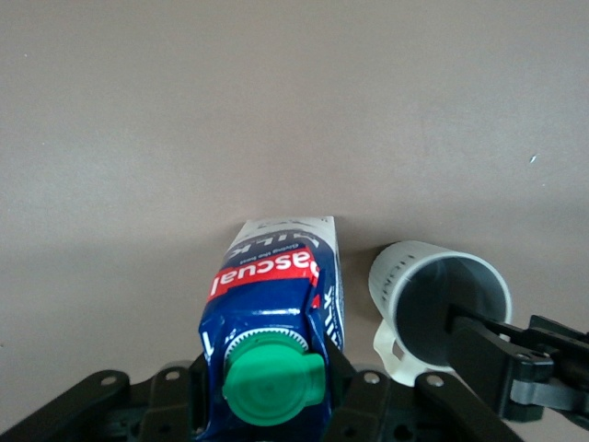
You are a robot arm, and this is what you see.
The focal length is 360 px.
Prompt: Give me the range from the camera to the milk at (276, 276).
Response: 14.7cm

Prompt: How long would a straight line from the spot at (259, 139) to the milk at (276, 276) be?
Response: 20.2cm

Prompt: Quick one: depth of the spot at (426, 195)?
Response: 32.8cm

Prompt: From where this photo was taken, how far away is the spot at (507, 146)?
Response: 32.5cm

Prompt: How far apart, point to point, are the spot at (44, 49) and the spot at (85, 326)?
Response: 25.4cm

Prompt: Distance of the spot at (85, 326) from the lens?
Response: 33.5cm

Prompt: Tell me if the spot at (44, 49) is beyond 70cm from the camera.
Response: Nope

